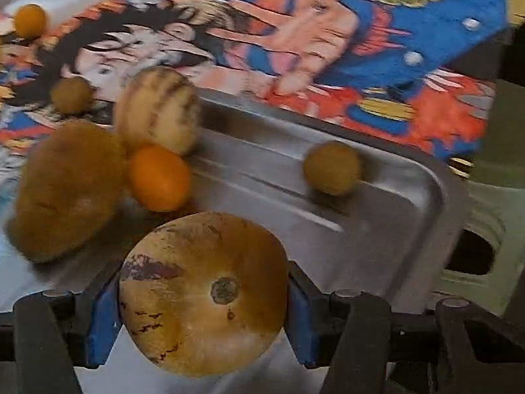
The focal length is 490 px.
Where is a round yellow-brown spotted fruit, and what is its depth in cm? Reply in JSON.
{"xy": [203, 290], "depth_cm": 11.1}
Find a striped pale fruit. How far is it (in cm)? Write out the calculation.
Pixel: (157, 111)
Opposite edges: (114, 104), (200, 114)
Span in the image = sqrt((200 - 114)^2 + (114 - 104)^2) = 87 px
Physical span ≈ 4.6 cm
Depth = focal length * physical span / span in the image = 490 * 4.6 / 87 = 25.9 cm
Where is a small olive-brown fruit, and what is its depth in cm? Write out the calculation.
Pixel: (332, 167)
Opposite edges: (305, 157), (360, 179)
Span in the image = sqrt((360 - 305)^2 + (179 - 157)^2) = 59 px
Physical span ≈ 2.8 cm
Depth = focal length * physical span / span in the image = 490 * 2.8 / 59 = 23.3 cm
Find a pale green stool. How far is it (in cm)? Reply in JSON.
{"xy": [507, 175], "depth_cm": 56.5}
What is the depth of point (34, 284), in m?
0.222
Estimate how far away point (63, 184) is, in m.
0.212
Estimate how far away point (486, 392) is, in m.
0.055
